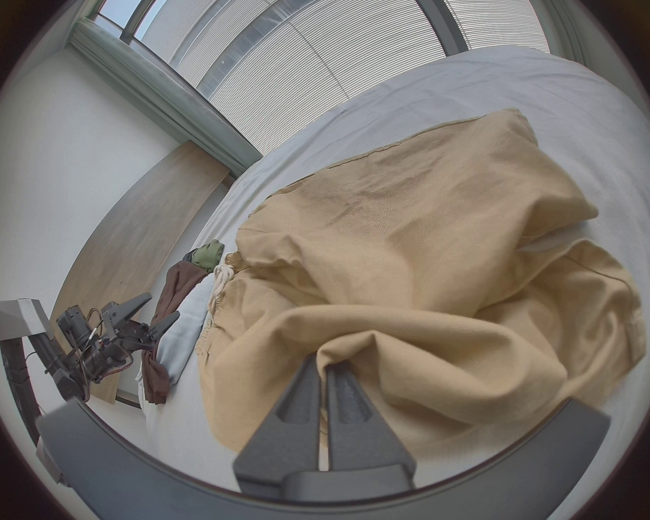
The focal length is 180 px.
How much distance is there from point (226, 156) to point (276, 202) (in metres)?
1.120

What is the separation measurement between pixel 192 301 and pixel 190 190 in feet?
3.078

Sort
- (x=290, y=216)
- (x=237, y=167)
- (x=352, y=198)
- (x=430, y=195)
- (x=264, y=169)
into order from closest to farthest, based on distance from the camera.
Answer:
(x=430, y=195) < (x=352, y=198) < (x=290, y=216) < (x=264, y=169) < (x=237, y=167)

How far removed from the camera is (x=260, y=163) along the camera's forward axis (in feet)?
2.903

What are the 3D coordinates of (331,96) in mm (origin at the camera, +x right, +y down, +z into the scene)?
(40, -931, 802)

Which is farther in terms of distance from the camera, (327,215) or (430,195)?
(327,215)

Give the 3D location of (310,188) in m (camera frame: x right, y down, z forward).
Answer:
(-0.023, -0.115, 0.275)

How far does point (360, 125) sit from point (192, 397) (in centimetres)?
60.8

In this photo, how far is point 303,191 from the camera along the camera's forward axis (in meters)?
0.286

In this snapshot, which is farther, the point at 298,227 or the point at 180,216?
the point at 180,216

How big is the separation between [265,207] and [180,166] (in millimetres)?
1099

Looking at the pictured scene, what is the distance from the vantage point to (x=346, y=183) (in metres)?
0.219

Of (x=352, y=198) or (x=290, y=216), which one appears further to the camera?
(x=290, y=216)

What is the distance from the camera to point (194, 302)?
30.2cm

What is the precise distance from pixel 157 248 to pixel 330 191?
95.9cm

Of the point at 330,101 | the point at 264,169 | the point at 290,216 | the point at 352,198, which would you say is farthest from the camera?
the point at 330,101

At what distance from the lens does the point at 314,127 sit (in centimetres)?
62.2

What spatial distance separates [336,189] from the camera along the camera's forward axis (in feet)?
0.740

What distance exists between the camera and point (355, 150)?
10.74 inches

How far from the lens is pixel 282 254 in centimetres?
14.3

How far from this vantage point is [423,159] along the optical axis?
0.156m

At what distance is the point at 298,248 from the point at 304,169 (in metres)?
0.297

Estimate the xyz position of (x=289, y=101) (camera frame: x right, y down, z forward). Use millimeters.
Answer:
(-203, -935, 826)
